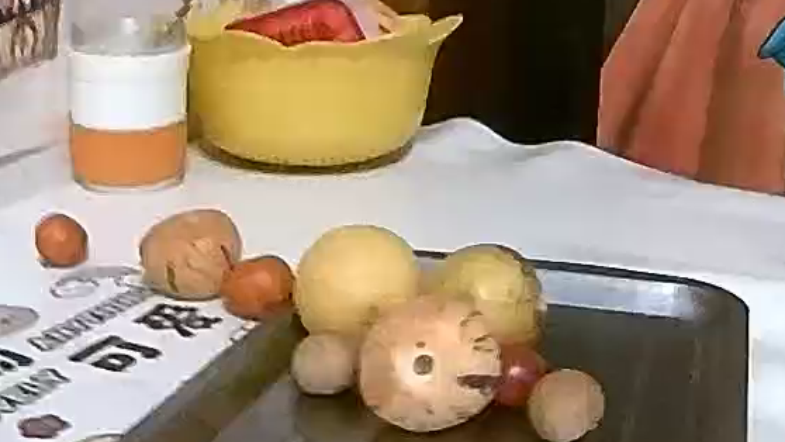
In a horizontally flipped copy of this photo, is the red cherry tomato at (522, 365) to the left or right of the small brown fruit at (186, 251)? left
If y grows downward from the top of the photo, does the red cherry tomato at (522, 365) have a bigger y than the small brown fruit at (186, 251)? yes
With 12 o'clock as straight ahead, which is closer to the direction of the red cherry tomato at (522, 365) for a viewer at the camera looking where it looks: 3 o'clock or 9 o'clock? 3 o'clock
